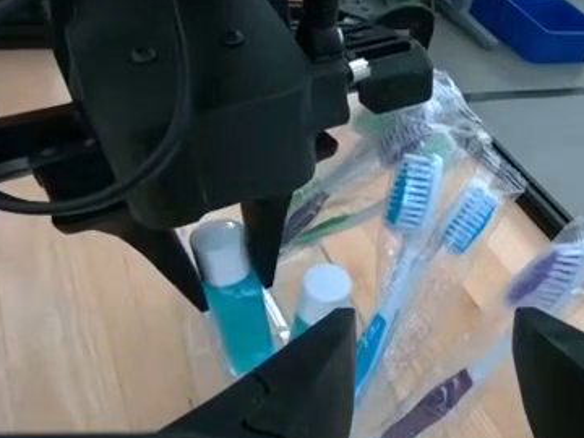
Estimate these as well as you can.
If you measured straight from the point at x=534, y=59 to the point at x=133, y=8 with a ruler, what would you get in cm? approximately 301.2 centimeters
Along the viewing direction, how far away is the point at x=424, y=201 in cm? approximately 18.8 centimeters
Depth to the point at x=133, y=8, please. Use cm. approximately 14.4 centimeters
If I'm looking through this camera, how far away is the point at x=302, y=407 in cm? approximately 6.4 centimeters
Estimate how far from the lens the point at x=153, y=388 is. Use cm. approximately 29.5 centimeters
